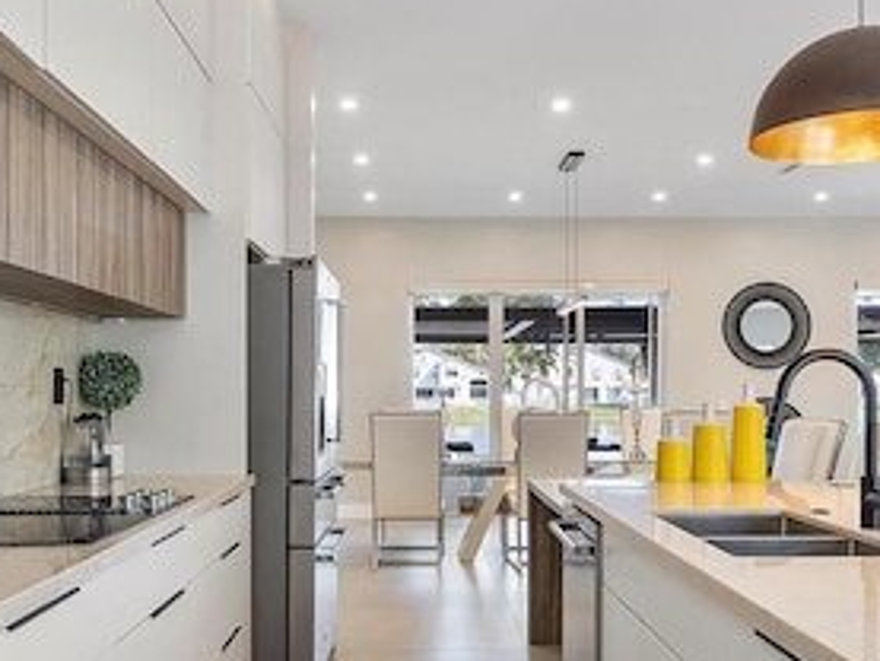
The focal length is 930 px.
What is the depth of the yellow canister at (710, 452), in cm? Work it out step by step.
Opposite edges: (710, 421), (710, 484)
Actual size ≈ 21.7 cm
Size in pixels = 484 − 421 = 63 px
Distance = focal length × actual size / size in pixels = 930 × 21.7 / 63 = 320.3 cm
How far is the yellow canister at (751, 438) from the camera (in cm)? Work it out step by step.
Opposite edges: (749, 402), (749, 484)
Actual size ≈ 27.7 cm
Size in pixels = 484 − 402 = 82 px
Distance = focal length × actual size / size in pixels = 930 × 27.7 / 82 = 314.2 cm
